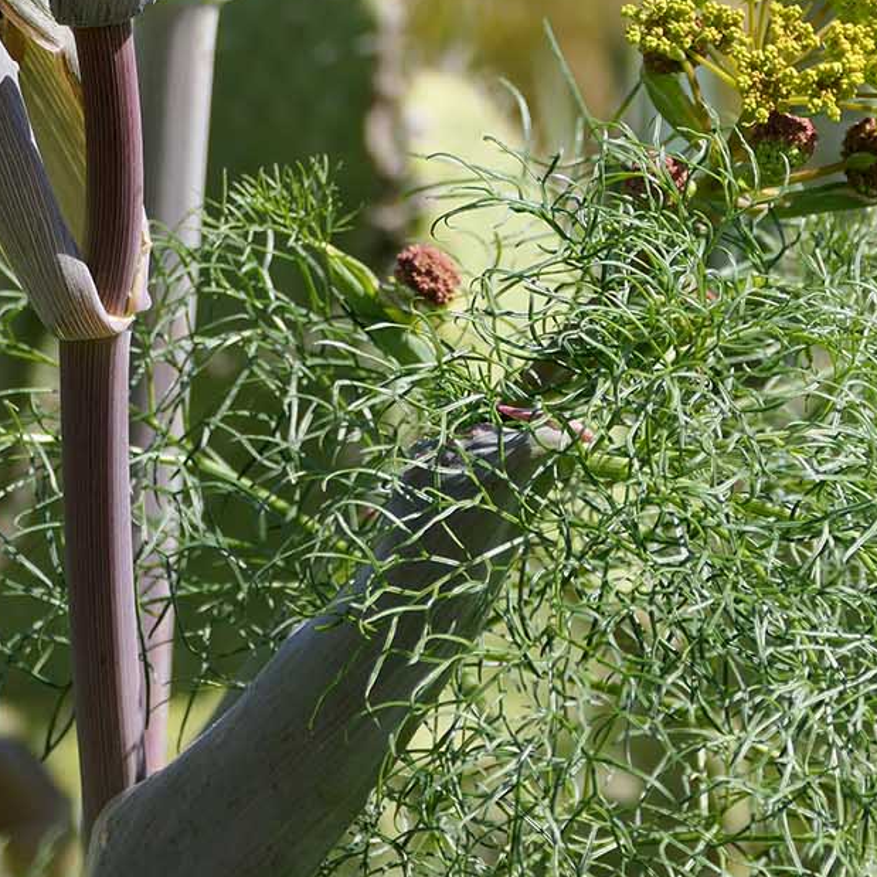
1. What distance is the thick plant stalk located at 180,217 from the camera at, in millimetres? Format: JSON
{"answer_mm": 1049}
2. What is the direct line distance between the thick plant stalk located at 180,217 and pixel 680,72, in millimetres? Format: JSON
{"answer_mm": 216}
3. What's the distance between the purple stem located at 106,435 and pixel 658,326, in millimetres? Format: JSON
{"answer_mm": 179}
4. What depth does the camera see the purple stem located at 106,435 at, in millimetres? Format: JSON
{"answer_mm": 936}
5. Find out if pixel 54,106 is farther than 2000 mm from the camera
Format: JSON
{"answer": false}
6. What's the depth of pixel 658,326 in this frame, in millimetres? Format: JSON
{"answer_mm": 927}
